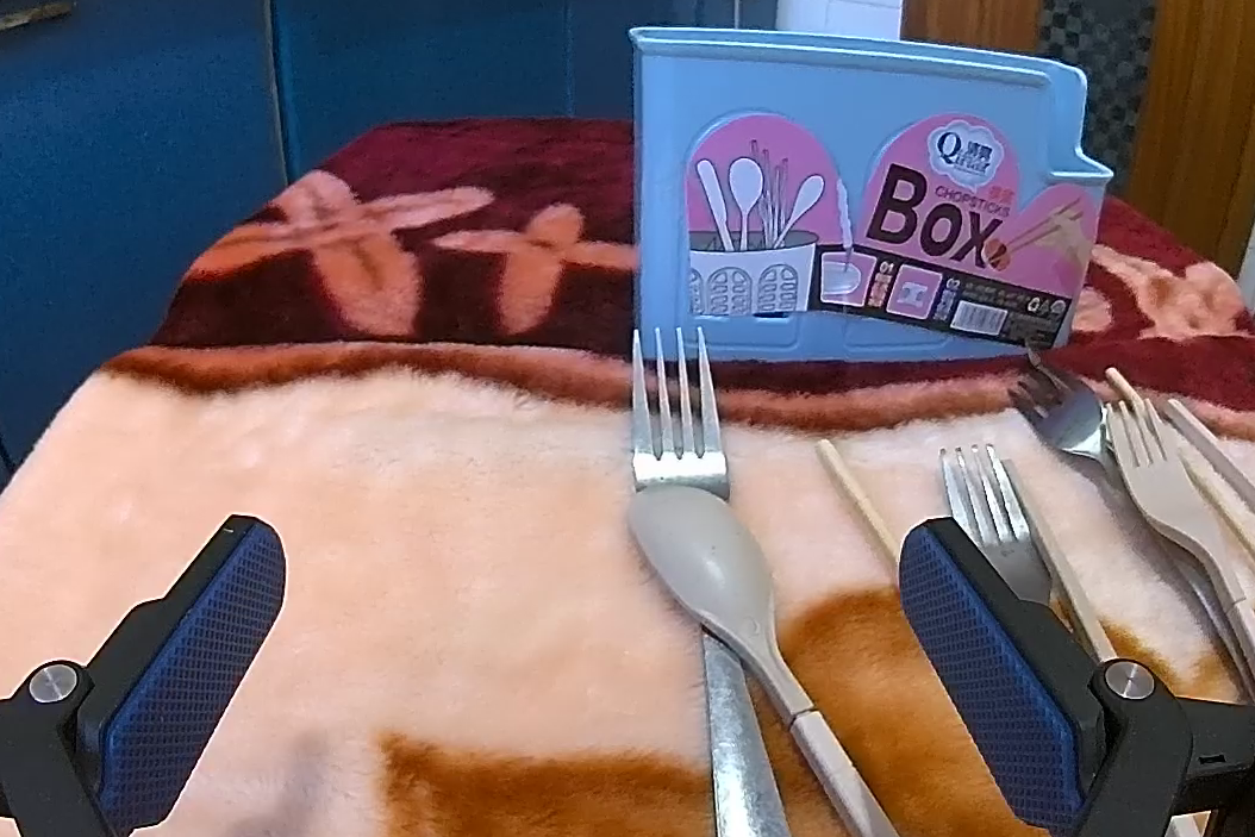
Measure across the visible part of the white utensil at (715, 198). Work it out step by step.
Physical size ≈ 3.2 cm
Opposite edges: (702, 158), (732, 250)
Size in the image = sqrt((732 - 702)^2 + (250 - 158)^2) = 97 px
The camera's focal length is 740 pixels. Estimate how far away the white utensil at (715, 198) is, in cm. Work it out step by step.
Distance = focal length * physical size / size in the image = 740 * 3.2 / 97 = 24.4 cm
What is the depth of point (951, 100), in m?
0.215
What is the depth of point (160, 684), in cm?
6.6
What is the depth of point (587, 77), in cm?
106.9
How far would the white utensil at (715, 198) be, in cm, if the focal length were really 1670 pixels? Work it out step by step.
Distance = focal length * physical size / size in the image = 1670 * 3.2 / 97 = 55.1 cm
